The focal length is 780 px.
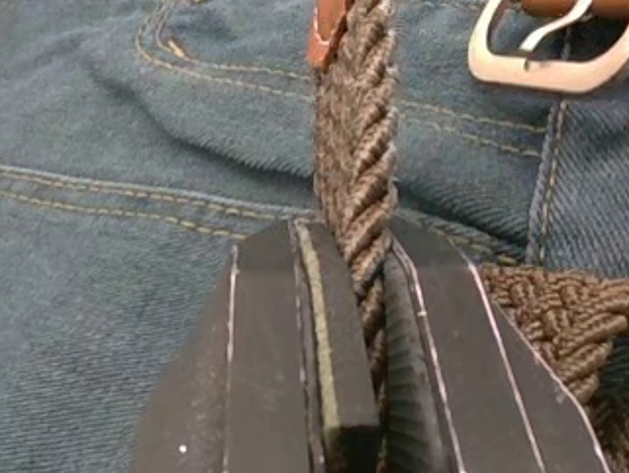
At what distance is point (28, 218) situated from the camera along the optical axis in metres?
0.196

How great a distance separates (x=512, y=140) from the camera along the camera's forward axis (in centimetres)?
14.6

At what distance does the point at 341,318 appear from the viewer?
7.2 centimetres

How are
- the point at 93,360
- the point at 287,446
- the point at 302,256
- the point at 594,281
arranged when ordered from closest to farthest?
the point at 287,446
the point at 302,256
the point at 594,281
the point at 93,360

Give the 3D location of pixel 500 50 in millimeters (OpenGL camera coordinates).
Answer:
(37, 37, -153)

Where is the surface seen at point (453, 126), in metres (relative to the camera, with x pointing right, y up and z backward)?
(0.028, 0.022, -0.153)

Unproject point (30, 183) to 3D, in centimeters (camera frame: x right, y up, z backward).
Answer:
(-7.6, 1.4, -20.4)

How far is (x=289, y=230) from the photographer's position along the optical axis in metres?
0.087

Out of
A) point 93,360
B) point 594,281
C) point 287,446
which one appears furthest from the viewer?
point 93,360

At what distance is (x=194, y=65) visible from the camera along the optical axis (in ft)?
0.655

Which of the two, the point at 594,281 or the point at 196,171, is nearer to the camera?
the point at 594,281

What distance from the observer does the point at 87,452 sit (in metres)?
0.146

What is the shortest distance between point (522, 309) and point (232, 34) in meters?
0.125

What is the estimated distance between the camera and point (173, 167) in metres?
0.185

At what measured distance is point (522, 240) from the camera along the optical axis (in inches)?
5.27

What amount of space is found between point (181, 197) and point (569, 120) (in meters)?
0.086

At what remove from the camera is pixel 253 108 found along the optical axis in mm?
181

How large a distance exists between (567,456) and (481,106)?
102 mm

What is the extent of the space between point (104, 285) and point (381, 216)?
0.104 meters

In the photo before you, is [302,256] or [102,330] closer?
[302,256]

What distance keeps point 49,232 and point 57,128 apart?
0.130ft

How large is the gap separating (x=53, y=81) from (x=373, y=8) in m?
0.163
